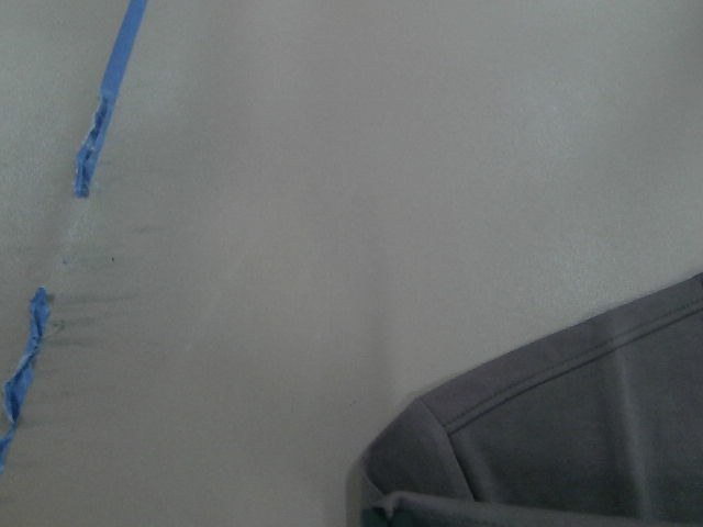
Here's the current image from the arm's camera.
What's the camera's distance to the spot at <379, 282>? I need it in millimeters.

221

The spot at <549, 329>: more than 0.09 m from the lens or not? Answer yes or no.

Yes

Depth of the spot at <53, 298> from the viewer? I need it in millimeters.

218

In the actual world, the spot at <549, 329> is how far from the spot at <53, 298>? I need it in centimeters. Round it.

21

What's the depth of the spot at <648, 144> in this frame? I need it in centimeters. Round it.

25

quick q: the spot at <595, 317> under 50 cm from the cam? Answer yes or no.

Yes

